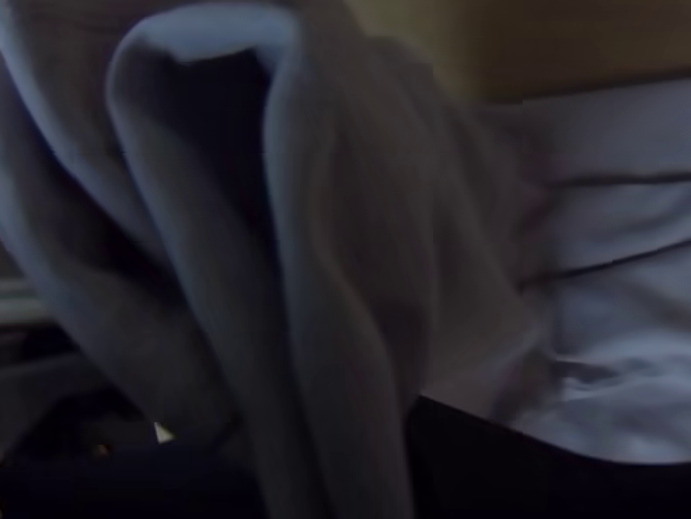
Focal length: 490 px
Tell me the distance from the viewpoint to the spot at pixel <667, 328>. Roughly is fine.
=> 185 mm
camera to the spot at pixel <551, 178> distance pls
Roughly is fine.
=> 213 mm
What's the distance between the spot at pixel <551, 178> and the spot at pixel <669, 105>? Roughly is fine.
=> 75 mm
Distance of the spot at pixel <635, 394> from the lens? Roughly is fine.
=> 198 mm
The spot at pixel <611, 147>: less than 80 mm from camera? Answer yes or no.
=> No
